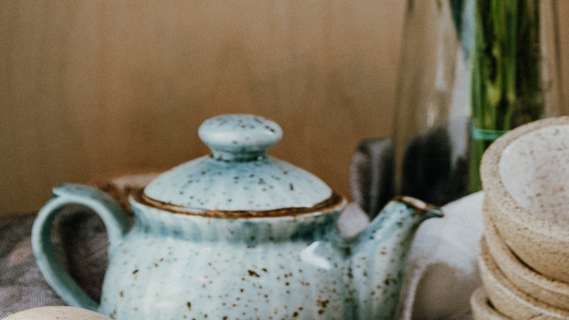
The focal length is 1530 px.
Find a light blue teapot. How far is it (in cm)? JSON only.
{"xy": [236, 257], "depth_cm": 68.8}
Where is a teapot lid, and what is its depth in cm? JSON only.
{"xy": [239, 175], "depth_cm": 70.9}
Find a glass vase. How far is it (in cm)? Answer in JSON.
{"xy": [473, 31], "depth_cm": 83.9}
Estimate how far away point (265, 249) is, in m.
0.69
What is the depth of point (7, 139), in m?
1.01
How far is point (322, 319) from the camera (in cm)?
70.0
